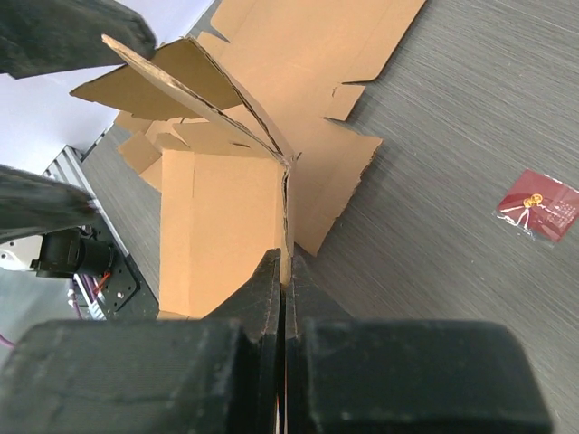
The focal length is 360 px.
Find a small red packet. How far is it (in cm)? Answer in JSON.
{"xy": [539, 205], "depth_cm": 39.1}
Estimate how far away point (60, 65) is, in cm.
13.6
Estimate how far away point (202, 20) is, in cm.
70.0
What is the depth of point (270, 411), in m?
0.07
